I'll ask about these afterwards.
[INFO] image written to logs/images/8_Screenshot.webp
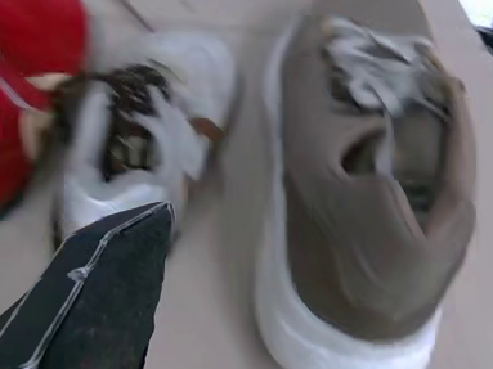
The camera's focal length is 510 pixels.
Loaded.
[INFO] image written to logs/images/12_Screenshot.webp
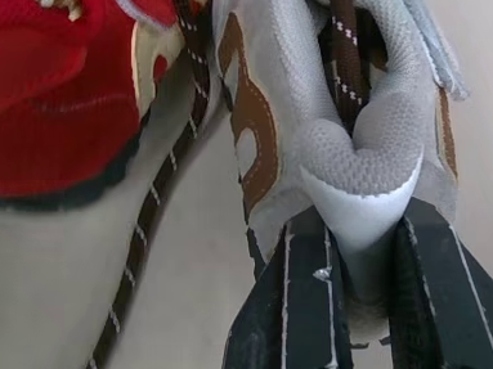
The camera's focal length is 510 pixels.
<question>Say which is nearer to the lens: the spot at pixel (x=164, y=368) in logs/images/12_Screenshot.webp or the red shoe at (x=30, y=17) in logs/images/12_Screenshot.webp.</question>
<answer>The red shoe at (x=30, y=17) in logs/images/12_Screenshot.webp</answer>
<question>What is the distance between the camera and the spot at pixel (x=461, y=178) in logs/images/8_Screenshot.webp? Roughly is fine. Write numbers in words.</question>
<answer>Eighteen centimetres</answer>
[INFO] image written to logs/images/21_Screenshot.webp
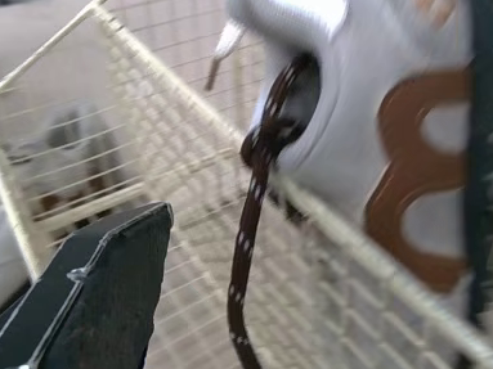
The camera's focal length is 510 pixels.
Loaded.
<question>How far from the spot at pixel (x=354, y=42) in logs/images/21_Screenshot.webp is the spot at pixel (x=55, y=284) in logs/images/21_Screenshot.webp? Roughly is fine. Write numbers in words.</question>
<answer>Seven centimetres</answer>
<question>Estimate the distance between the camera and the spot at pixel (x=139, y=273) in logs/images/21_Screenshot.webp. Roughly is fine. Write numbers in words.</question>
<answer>Nine centimetres</answer>
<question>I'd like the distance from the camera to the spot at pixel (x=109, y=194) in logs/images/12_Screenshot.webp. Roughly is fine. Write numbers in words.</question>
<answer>Eighteen centimetres</answer>
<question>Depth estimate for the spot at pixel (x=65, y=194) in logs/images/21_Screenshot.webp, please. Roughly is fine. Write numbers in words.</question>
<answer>Twenty-eight centimetres</answer>
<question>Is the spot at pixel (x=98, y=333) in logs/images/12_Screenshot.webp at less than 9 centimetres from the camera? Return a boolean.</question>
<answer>False</answer>
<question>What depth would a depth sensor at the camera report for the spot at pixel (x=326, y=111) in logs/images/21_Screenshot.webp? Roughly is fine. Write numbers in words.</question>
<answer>Eleven centimetres</answer>
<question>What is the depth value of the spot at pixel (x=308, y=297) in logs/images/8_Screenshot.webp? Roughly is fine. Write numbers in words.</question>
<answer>Nineteen centimetres</answer>
